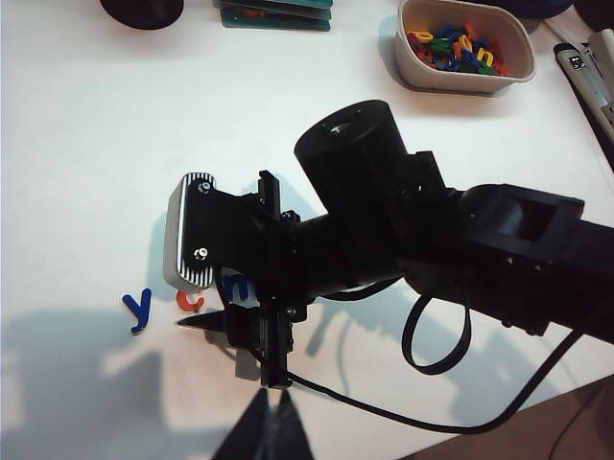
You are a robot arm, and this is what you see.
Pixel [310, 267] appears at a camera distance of 30 cm.
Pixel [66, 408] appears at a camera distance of 33 cm.
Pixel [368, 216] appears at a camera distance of 25 cm.
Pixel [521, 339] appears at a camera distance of 47 cm.
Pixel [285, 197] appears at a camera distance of 44 cm.
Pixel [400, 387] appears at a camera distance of 41 cm.
